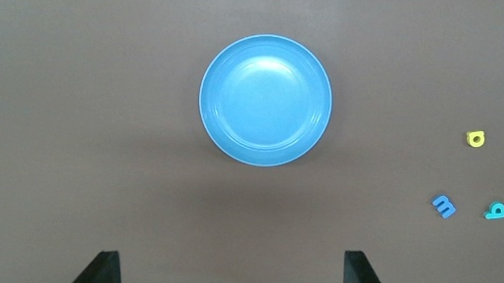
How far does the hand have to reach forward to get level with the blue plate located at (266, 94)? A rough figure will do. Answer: About 0.42 meters.
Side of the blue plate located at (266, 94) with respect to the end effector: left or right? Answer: Right.
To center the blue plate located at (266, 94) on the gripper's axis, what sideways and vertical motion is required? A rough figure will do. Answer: 0.02 meters right / 0.06 meters up.
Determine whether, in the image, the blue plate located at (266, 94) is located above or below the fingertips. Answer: Above.
